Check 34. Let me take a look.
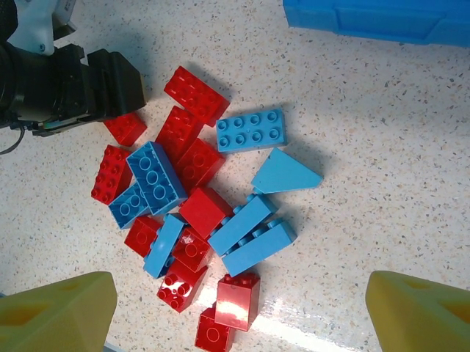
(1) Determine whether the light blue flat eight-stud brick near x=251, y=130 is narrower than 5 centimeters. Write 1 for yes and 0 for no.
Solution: 1
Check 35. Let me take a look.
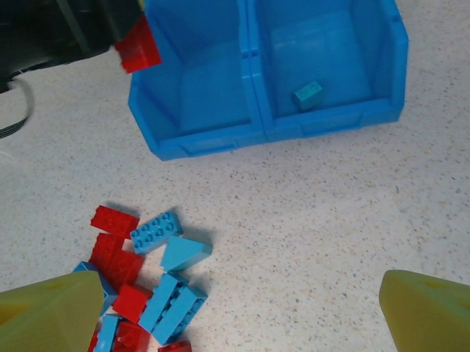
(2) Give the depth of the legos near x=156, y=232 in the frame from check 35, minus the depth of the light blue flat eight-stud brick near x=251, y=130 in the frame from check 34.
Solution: 10 centimeters.
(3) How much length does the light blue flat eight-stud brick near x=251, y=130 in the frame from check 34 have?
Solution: 6 centimeters.
